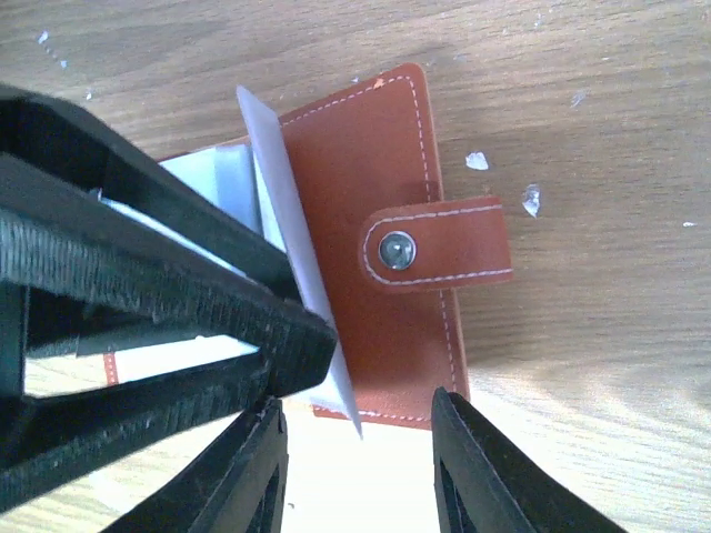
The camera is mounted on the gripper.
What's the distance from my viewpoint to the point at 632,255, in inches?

5.0 inches

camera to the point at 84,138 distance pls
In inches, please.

3.9 inches

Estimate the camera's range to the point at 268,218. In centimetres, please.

14.3 centimetres

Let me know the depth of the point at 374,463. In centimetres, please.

15.5 centimetres

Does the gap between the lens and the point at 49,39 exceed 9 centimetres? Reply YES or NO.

YES

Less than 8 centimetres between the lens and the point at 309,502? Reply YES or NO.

NO

